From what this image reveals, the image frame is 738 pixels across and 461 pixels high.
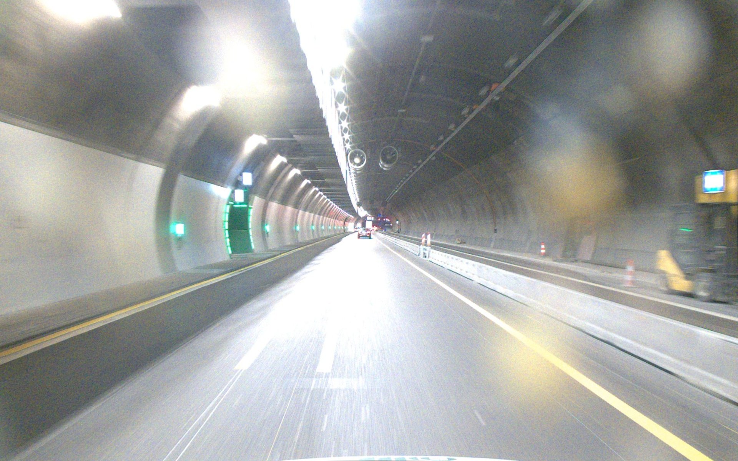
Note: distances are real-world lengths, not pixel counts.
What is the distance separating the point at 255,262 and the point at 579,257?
1481 cm

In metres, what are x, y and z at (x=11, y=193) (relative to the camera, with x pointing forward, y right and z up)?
(10.57, -6.18, 0.54)

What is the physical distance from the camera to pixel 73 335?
27.5ft

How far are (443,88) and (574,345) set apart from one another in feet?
77.8

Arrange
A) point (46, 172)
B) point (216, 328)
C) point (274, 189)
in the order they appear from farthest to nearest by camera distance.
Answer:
point (274, 189) → point (46, 172) → point (216, 328)

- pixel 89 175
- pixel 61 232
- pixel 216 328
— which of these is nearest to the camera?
pixel 216 328

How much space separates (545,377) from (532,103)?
2222cm

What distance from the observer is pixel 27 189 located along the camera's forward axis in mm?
11076

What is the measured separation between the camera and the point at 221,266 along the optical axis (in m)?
21.8

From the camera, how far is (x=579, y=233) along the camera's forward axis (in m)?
31.8

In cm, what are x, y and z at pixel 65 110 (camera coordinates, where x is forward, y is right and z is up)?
(1161, -578, 208)

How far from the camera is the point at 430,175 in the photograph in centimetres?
6564

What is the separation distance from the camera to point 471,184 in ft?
172

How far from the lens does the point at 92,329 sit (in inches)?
352

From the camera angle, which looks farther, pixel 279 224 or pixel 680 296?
pixel 279 224

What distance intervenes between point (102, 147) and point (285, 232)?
3662 centimetres

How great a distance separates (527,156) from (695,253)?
19870mm

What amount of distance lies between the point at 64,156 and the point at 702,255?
546 inches

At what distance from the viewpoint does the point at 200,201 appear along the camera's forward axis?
2309 centimetres

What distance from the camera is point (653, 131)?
20.8 m

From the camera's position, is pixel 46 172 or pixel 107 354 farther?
pixel 46 172

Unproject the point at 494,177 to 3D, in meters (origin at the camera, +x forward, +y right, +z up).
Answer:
(43.89, 8.47, 3.35)

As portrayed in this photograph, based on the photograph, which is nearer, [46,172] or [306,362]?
[306,362]
